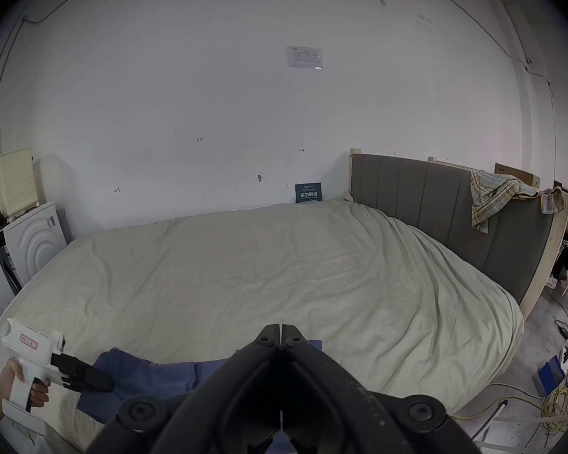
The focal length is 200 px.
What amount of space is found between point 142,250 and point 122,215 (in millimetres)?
661

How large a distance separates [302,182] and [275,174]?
18.2 cm

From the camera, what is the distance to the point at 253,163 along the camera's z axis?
1191 mm

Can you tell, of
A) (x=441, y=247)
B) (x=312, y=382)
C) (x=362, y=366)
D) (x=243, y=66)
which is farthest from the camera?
(x=243, y=66)

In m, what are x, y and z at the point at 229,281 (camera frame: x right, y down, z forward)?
(-0.154, 0.151, 0.540)

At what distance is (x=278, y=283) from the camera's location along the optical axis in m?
0.521

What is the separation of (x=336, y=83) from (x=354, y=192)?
740 millimetres

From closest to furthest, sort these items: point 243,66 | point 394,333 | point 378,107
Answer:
point 394,333, point 243,66, point 378,107

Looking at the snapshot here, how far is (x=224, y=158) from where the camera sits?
1.147 m

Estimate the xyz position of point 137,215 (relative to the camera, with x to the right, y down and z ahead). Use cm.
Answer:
(-98.9, -9.4, 113.7)

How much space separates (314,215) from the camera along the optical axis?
100.5 centimetres

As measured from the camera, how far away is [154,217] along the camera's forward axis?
1168mm

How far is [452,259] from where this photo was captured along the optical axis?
473 millimetres

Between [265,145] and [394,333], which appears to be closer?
[394,333]

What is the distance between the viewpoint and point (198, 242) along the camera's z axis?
78.1 cm

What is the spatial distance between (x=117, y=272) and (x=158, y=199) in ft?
2.257

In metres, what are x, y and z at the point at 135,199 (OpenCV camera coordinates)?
(-0.979, -0.196, 1.102)

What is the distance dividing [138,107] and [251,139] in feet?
2.551

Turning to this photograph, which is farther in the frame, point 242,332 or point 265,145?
point 265,145

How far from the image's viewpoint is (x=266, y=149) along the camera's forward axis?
1176 millimetres

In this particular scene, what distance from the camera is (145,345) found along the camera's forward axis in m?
0.321

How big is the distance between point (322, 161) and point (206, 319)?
1.152m

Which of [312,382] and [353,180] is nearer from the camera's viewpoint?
[312,382]
